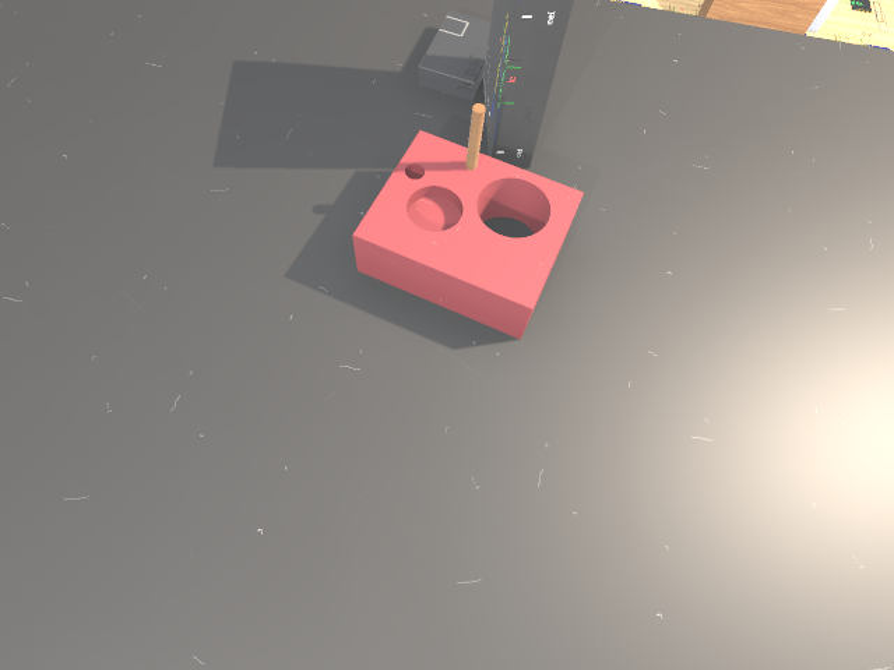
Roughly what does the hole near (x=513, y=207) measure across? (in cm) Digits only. 5.2
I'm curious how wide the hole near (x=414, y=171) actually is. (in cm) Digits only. 1.4
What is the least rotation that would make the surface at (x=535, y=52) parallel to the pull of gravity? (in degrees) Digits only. 0
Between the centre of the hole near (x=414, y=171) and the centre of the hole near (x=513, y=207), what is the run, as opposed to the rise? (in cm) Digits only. 7.4
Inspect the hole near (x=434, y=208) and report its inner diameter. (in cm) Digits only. 3.9
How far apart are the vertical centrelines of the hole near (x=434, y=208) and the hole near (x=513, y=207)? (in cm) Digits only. 5.5
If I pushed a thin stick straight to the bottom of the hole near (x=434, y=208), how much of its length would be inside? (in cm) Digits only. 1.1
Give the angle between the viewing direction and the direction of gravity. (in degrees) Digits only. 26
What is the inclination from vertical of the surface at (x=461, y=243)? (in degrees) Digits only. 90
